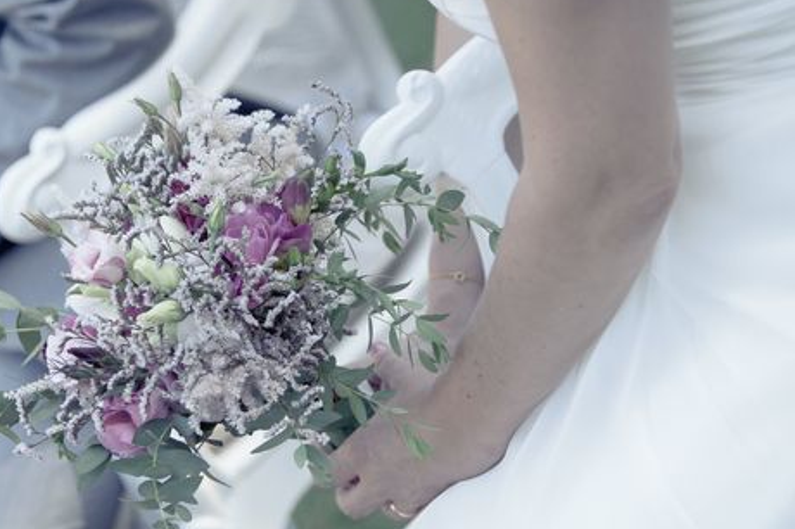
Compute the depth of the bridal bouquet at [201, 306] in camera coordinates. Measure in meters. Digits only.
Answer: 1.490
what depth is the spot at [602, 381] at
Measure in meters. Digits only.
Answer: 1.591
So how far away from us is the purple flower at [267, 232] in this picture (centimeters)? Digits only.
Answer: 150.0
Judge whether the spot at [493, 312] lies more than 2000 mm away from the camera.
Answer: no
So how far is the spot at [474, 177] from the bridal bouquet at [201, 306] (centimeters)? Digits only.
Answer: 35.7
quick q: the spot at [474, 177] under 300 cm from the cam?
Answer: yes
